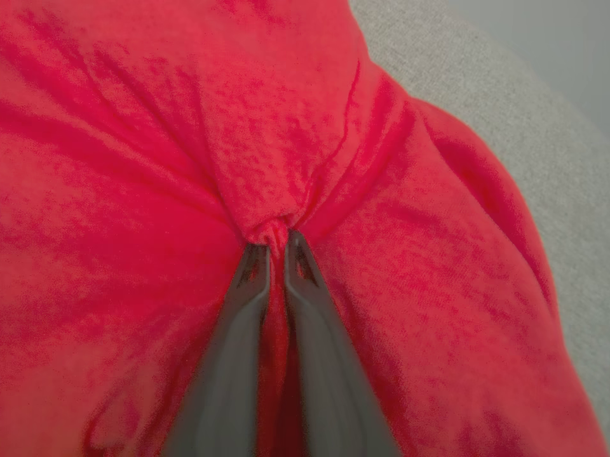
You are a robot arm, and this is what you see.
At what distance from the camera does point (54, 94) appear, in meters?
0.097 meters.
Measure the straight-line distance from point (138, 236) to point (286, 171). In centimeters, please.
5.2 centimeters.
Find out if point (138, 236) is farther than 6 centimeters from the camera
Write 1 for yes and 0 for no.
1
